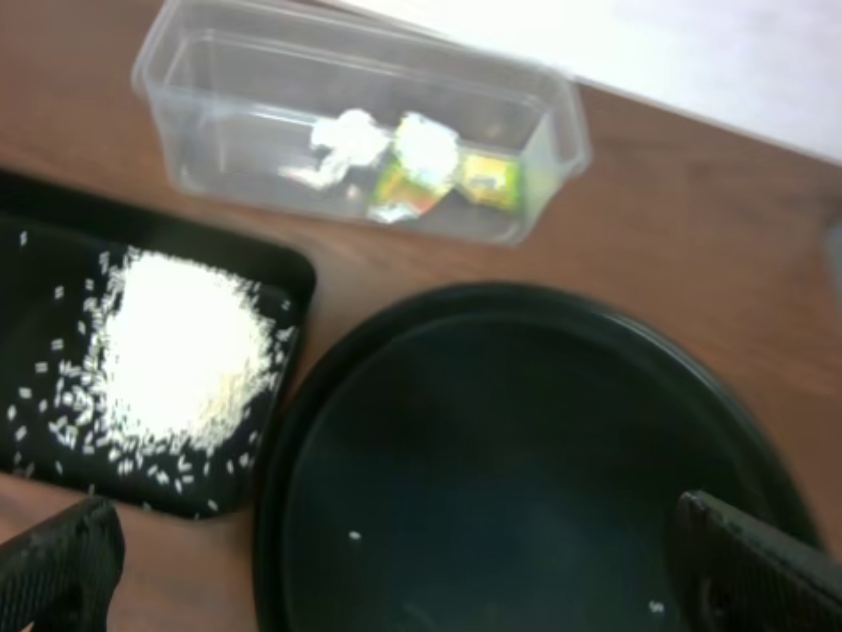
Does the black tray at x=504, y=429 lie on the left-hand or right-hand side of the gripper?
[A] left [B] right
B
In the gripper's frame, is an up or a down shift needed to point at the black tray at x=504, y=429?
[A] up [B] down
B
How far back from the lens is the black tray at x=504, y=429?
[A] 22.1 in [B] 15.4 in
B
